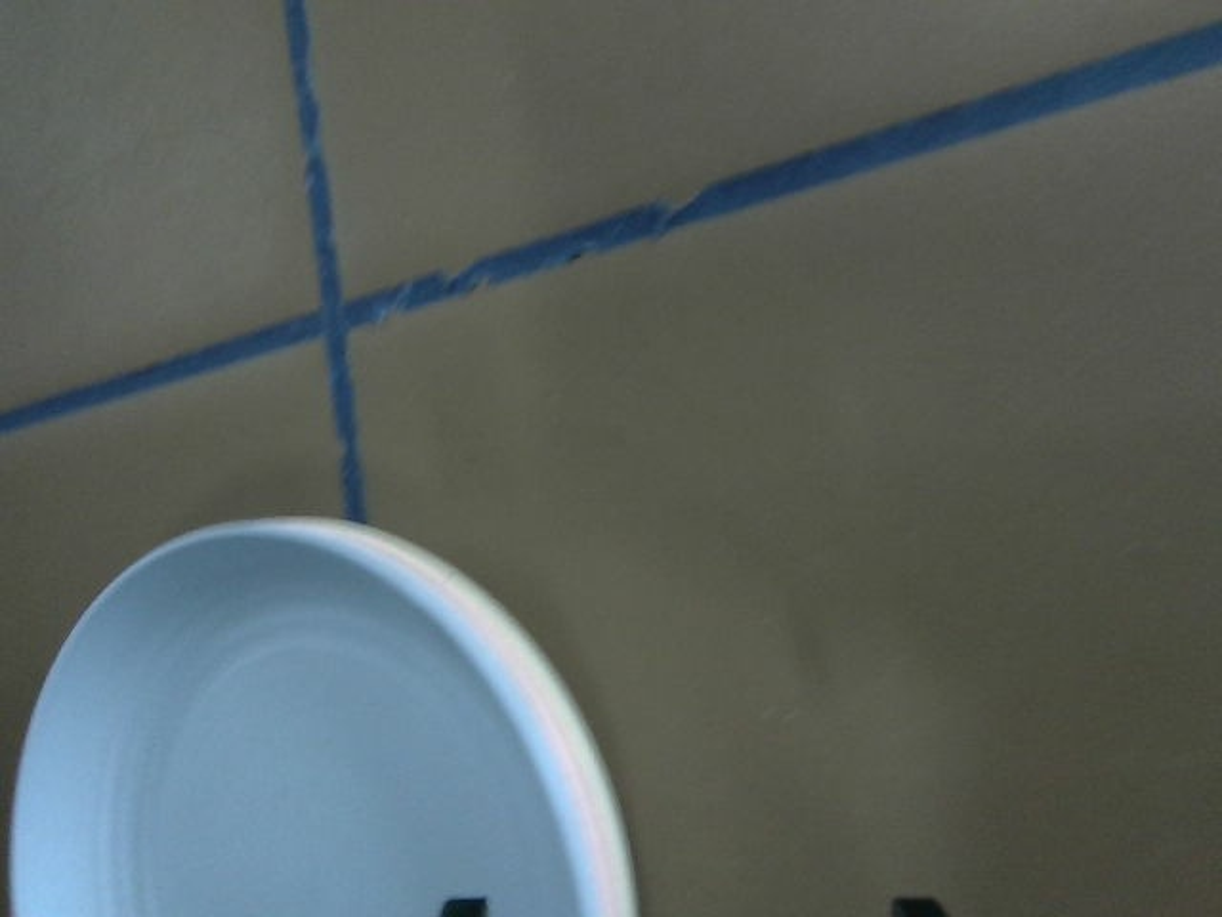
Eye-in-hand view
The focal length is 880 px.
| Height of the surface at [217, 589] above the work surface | 3 centimetres |
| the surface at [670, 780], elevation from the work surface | 0 centimetres |
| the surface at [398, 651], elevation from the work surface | 2 centimetres |
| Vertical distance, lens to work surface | 24 centimetres |
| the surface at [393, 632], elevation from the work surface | 2 centimetres |
